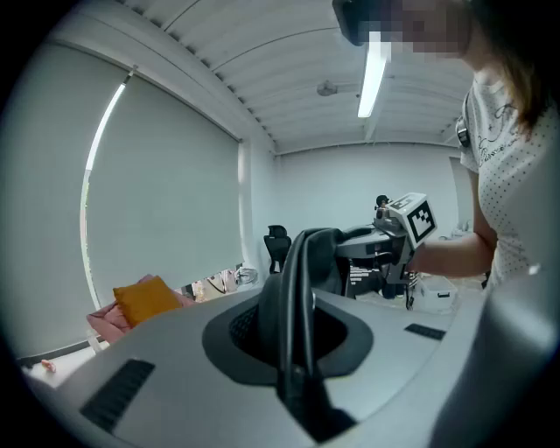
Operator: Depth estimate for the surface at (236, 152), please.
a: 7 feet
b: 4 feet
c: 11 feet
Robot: a
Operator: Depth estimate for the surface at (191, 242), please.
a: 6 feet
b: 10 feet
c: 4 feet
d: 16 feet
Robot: c
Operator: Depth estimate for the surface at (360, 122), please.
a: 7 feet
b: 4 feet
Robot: a
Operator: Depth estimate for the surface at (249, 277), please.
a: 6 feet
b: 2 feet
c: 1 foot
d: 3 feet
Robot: a
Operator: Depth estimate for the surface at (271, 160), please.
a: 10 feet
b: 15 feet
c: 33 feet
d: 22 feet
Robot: a
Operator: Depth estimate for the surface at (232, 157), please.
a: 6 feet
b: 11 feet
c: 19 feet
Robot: a
